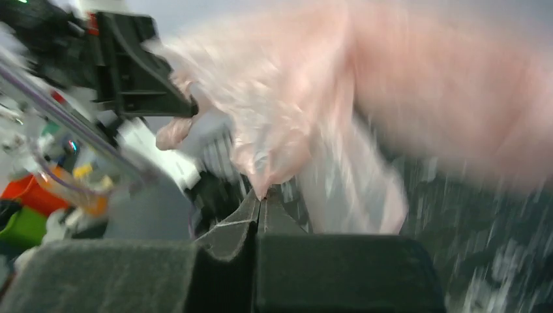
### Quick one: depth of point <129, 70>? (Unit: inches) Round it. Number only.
11

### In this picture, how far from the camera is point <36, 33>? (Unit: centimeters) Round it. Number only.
27

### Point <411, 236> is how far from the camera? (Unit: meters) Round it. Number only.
0.46

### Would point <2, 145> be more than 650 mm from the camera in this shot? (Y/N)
Y

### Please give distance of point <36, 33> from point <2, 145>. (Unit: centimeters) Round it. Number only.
109

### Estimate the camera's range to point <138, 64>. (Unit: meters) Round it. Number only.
0.27

